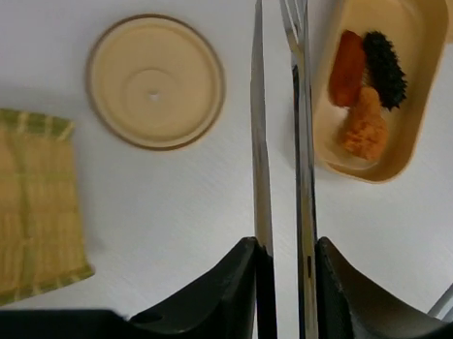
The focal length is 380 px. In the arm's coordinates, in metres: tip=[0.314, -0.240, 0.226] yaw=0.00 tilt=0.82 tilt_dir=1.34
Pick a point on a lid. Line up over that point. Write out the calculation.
Lid: pixel (155, 74)
Spot straight below the gripper: (234, 201)
Offset right in the picture ≈ -0.065 m
Offset up in the picture ≈ 0.110 m
Picture right, in the arm's axes = (cos(yaw), sin(yaw)) = (cos(0.00), sin(0.00)) = (1.000, 0.000)
Picture up, in the arm's axes = (-sin(yaw), cos(yaw)) = (0.000, 1.000)
Move = offset right × picture right + offset up × picture up = -0.065 × (1.000, 0.000) + 0.110 × (0.000, 1.000) = (-0.065, 0.110) m
New position = tip + move = (0.314, -0.240) + (-0.065, 0.110) = (0.249, -0.130) m
Distance to move = √((-0.065)² + 0.110²) = 0.128 m
Already lined up (within 0.02 m)? 0.128 ≥ 0.02, so no
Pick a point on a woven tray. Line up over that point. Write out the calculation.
Woven tray: pixel (26, 253)
Spot straight below the gripper: (234, 201)
Offset right in the picture ≈ -0.168 m
Offset up in the picture ≈ -0.034 m
Picture right, in the arm's axes = (cos(yaw), sin(yaw)) = (cos(0.00), sin(0.00)) = (1.000, 0.000)
Picture up, in the arm's axes = (-sin(yaw), cos(yaw)) = (0.000, 1.000)
Move = offset right × picture right + offset up × picture up = -0.168 × (1.000, 0.000) + (-0.034) × (0.000, 1.000) = (-0.168, -0.034) m
New position = tip + move = (0.314, -0.240) + (-0.168, -0.034) = (0.146, -0.274) m
Distance to move = √((-0.168)² + (-0.034)²) = 0.171 m
Already lined up (within 0.02 m)? 0.171 ≥ 0.02, so no
